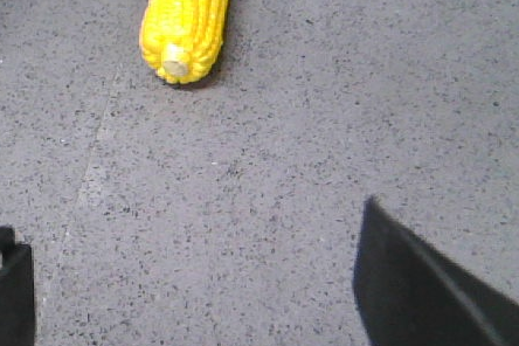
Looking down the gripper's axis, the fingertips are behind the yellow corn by twenty-three centimetres.
